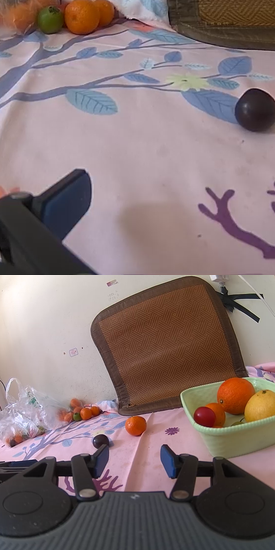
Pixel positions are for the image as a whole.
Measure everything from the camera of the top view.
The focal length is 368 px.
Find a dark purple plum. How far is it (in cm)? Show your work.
Position in the image: (255, 109)
Edge pixels: (247, 130), (266, 92)
Span in the image = √((266 − 247)² + (130 − 92)²) = 42 px
True span ≈ 2.7 cm
Distance from the camera = focal length × true span / span in the image = 368 × 2.7 / 42 = 23.7 cm
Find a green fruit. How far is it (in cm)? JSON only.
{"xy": [49, 20], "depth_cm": 35.2}
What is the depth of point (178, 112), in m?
0.25
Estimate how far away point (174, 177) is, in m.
0.19
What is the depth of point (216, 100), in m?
0.27
